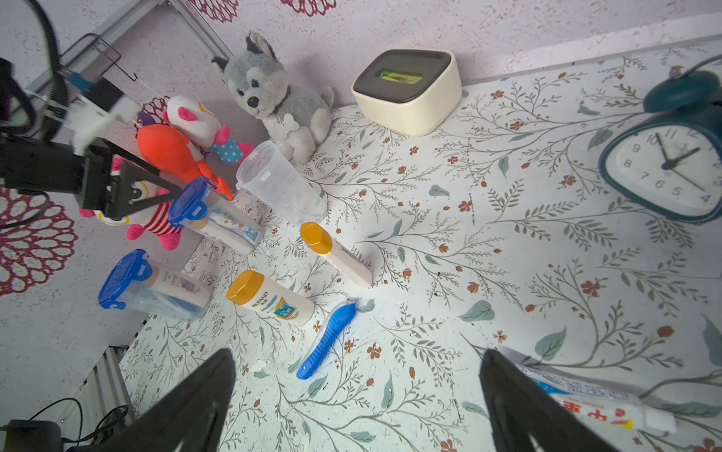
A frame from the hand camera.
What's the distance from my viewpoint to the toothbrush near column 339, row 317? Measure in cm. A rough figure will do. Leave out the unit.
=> 32
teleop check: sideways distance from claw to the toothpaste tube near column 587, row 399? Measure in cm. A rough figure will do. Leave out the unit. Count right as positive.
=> 17
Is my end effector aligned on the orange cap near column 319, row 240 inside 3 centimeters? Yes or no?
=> No
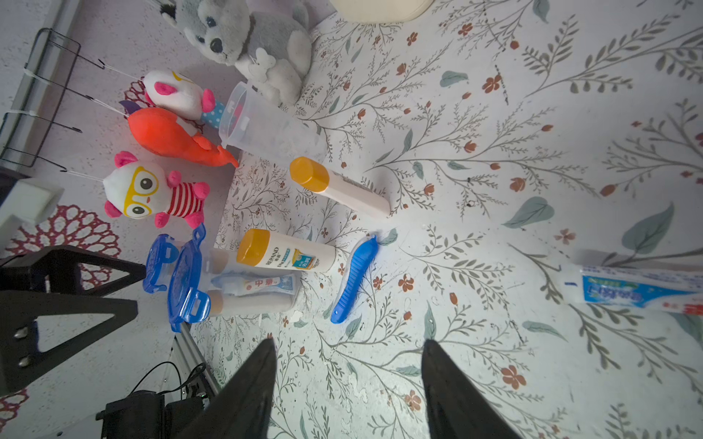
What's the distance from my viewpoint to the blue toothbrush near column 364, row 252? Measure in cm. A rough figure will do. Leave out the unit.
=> 28
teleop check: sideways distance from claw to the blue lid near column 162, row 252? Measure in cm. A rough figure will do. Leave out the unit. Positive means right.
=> -31
